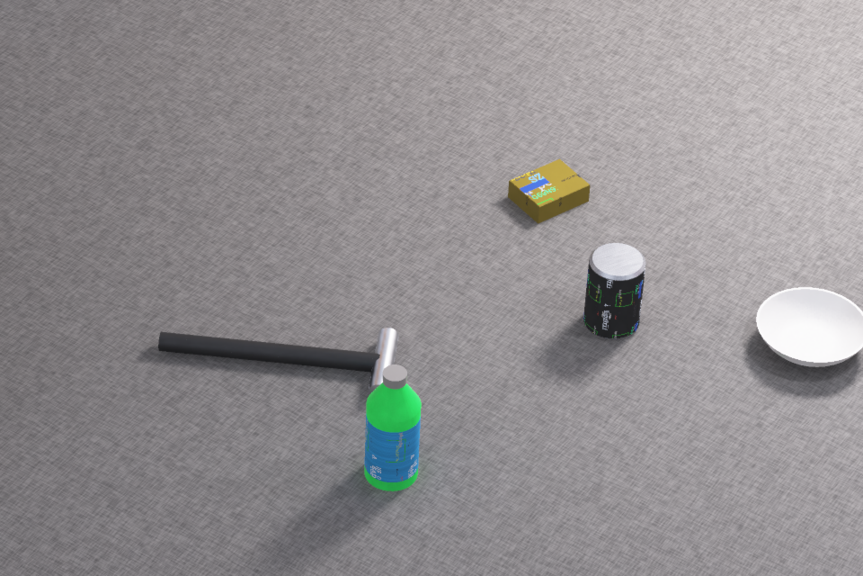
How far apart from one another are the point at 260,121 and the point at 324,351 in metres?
0.52

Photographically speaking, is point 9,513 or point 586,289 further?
point 586,289

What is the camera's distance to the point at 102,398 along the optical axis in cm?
374.6

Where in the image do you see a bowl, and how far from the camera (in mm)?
(811,326), 3895 mm

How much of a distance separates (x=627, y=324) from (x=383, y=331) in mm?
320

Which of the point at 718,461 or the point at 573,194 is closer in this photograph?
the point at 718,461

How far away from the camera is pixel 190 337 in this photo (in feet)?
12.47

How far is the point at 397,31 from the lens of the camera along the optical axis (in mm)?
4366

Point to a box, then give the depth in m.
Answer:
(548, 191), 4.046 m

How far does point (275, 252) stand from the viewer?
397.4 centimetres

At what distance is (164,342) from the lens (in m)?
3.80

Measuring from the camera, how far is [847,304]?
3.89 m

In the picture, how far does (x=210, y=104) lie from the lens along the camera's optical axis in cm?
421.6

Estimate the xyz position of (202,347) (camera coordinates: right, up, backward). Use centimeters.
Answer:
(-29.5, -7.7, -379.6)

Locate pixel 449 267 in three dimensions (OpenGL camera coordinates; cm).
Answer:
(2.5, 2.7, -396.4)

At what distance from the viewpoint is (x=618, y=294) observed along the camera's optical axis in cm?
381.0

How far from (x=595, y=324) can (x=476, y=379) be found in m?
0.18

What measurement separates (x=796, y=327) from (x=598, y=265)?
0.954ft
